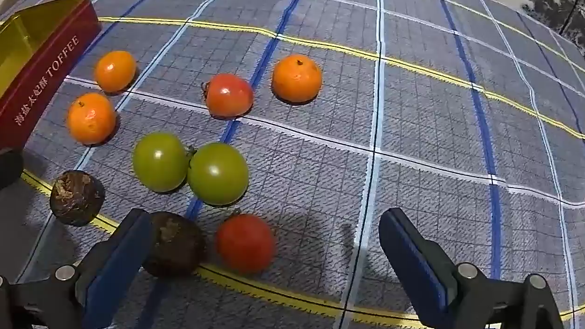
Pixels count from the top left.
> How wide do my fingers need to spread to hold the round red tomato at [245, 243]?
33 millimeters
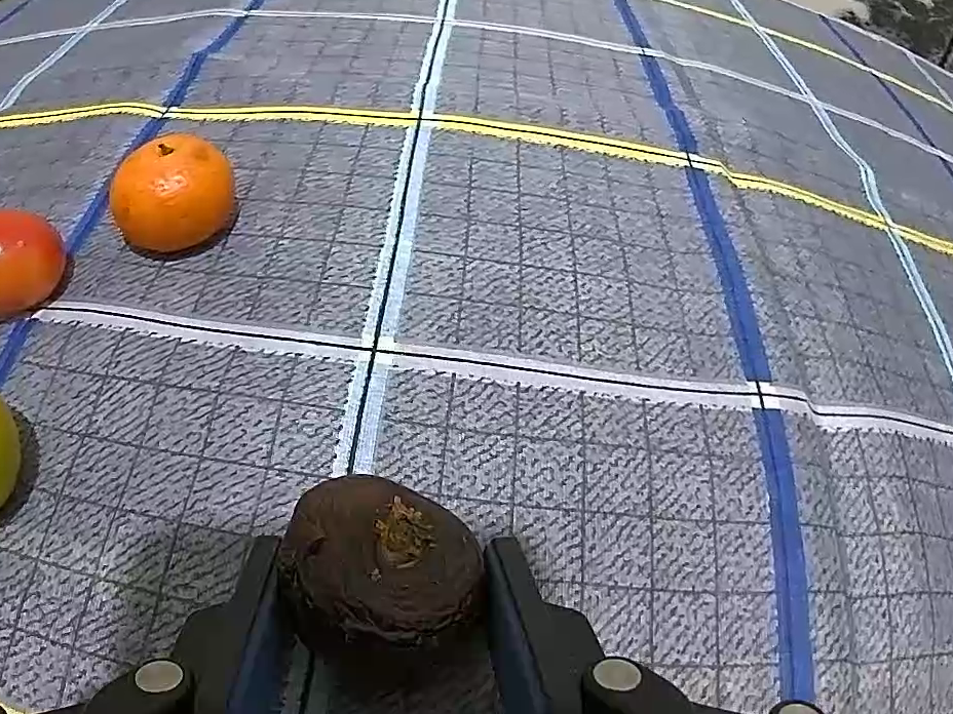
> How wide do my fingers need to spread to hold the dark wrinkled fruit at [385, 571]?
36 millimeters
